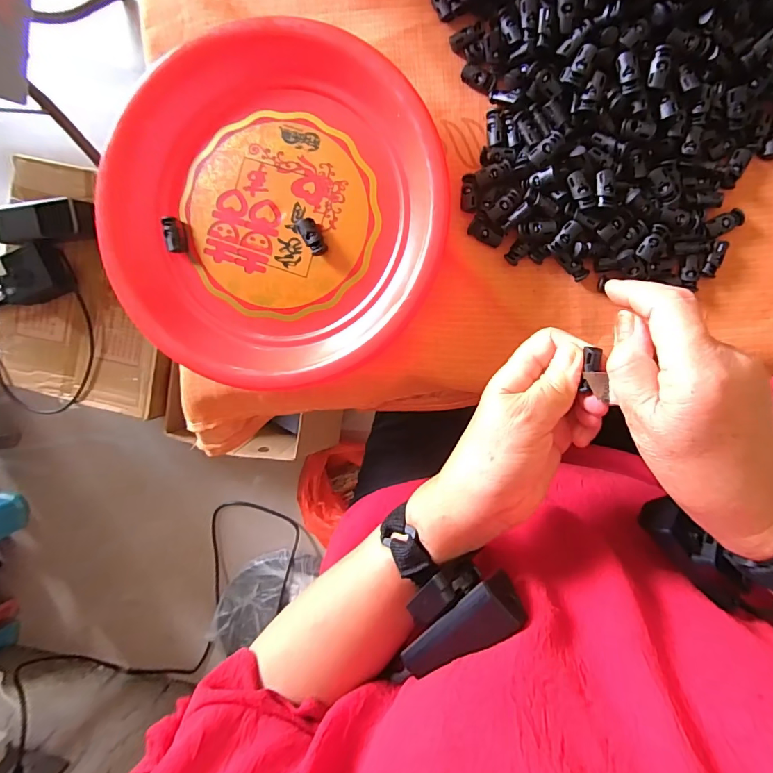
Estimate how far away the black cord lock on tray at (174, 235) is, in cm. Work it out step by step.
Edge pixels: (172, 216), (178, 254)
Physical size ~ 3.0 cm
Apparent size = sqrt((178 - 172)**2 + (254 - 216)**2) = 38 px
Focal length ~ 430 px
Depth = focal length * physical size / apparent size = 430 * 3.0 / 38 = 33.9 cm
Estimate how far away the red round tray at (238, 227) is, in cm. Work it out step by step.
Edge pixels: (271, 17), (271, 390)
Physical size ~ 28.3 cm
Apparent size = 390 - 17 = 373 px
Depth = focal length * physical size / apparent size = 430 * 28.3 / 373 = 32.6 cm
